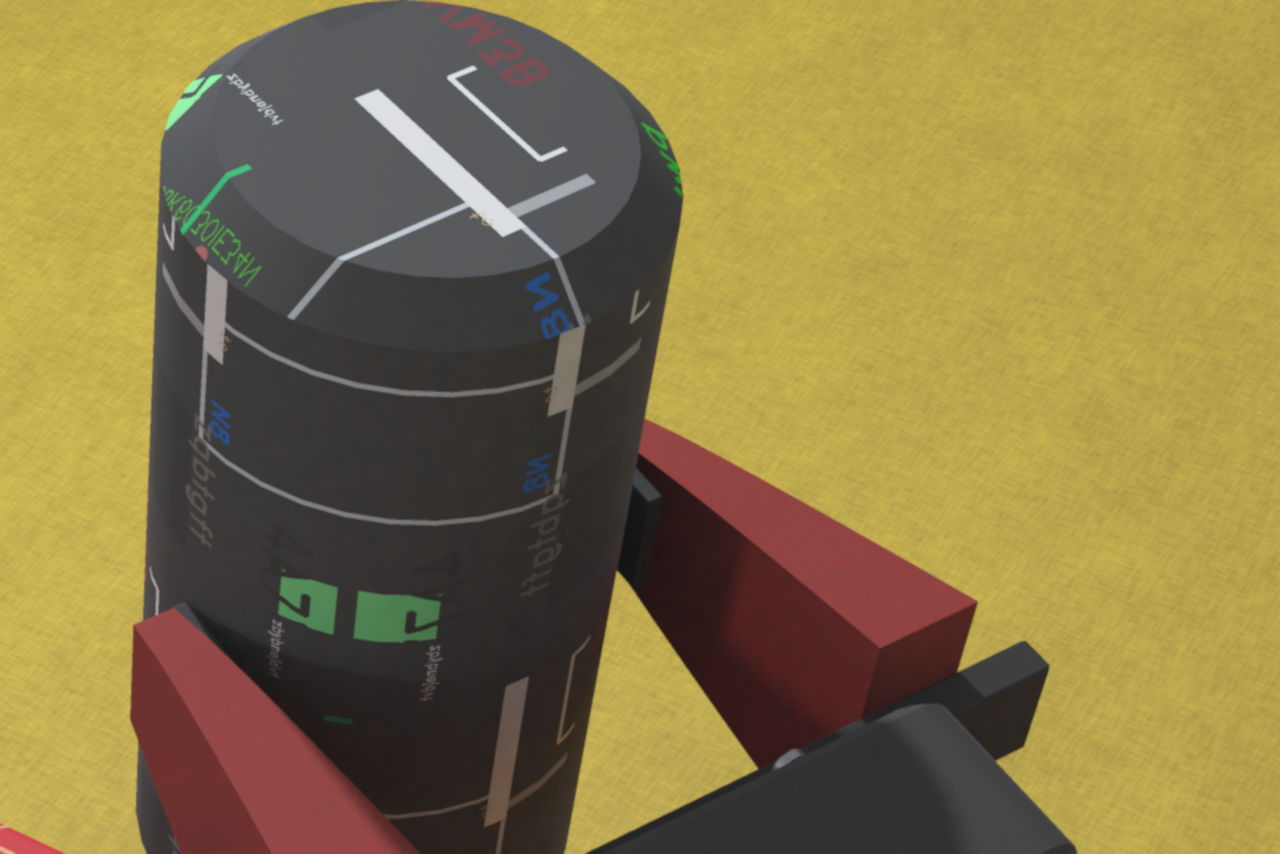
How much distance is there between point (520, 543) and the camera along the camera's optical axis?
16.20 inches

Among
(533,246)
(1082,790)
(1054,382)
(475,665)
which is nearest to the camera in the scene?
(533,246)

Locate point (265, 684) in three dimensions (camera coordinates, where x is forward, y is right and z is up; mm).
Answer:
(428, -48, -33)

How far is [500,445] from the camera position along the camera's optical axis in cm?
39.7

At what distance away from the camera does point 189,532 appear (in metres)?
0.42

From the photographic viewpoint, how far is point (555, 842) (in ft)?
1.56

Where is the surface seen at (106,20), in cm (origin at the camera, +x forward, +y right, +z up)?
(233.8, -37.3, 28.4)

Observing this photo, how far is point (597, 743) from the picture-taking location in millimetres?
1872

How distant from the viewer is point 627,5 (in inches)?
91.25

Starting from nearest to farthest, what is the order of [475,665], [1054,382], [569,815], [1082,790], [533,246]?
[533,246] < [475,665] < [569,815] < [1082,790] < [1054,382]

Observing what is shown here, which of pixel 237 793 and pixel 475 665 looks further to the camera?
pixel 475 665

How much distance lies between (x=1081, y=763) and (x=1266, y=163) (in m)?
0.51

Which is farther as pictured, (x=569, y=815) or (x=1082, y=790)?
(x=1082, y=790)

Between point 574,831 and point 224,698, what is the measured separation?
143.1 centimetres

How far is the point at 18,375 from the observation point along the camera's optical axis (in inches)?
82.63

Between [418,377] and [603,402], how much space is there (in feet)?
0.09

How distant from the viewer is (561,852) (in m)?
0.48

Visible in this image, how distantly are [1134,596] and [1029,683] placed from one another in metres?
1.50

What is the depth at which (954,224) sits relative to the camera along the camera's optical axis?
2.15 m

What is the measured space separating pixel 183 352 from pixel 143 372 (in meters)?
1.71

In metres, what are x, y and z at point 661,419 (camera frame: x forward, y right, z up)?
(2.042, 0.013, 0.005)

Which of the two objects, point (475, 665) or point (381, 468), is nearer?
point (381, 468)

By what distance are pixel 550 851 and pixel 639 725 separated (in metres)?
1.41
